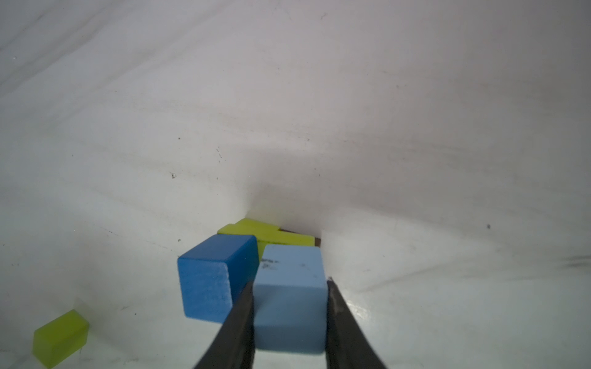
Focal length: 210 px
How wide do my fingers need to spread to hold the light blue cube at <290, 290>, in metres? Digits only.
0.028
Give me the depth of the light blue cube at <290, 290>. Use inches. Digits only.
3.1
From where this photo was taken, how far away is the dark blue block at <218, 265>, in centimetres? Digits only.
9.5
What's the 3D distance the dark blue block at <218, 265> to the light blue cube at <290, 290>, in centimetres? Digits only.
3.7
